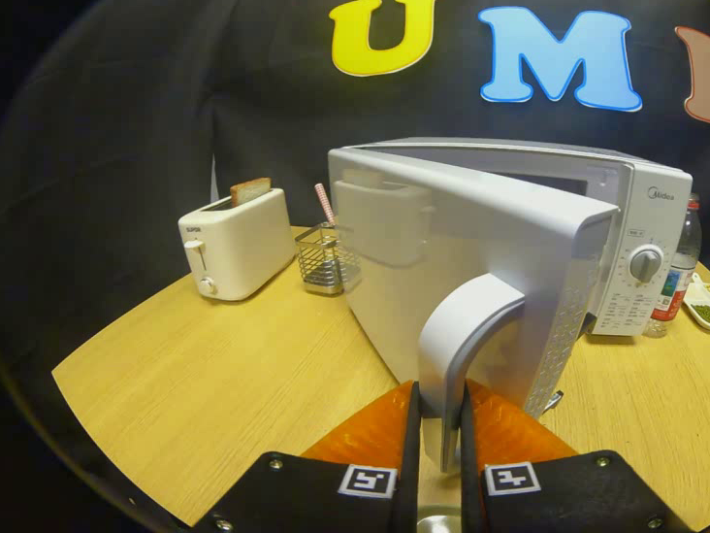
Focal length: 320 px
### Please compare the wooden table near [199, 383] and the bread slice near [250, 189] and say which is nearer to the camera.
The wooden table is closest.

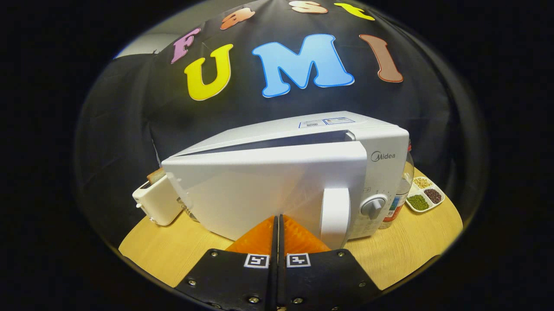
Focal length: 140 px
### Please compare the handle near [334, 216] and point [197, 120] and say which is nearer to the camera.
The handle near [334, 216] is closest.

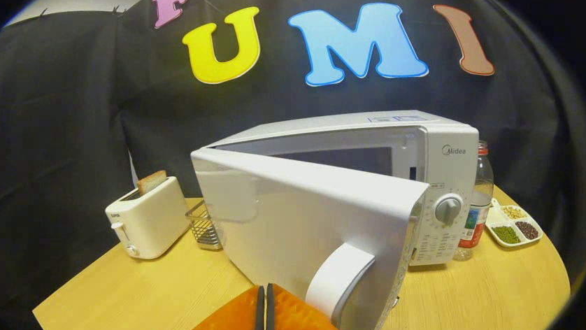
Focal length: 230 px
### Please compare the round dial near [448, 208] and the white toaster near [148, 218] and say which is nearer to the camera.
The round dial is closest.

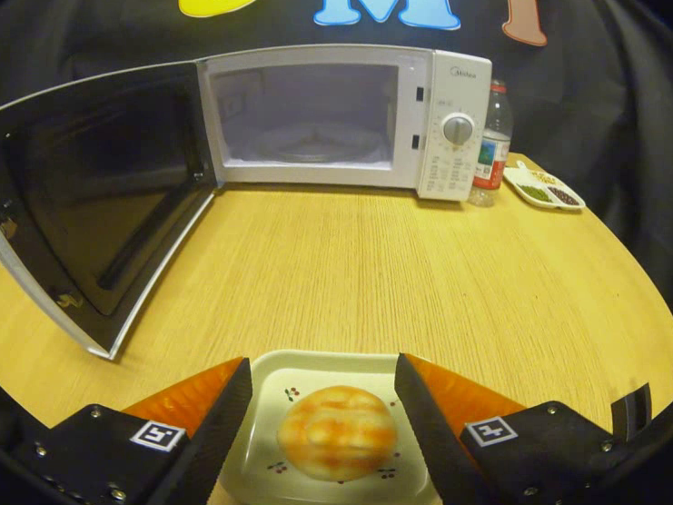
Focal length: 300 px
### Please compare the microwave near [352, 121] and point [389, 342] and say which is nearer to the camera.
Point [389, 342] is closest.

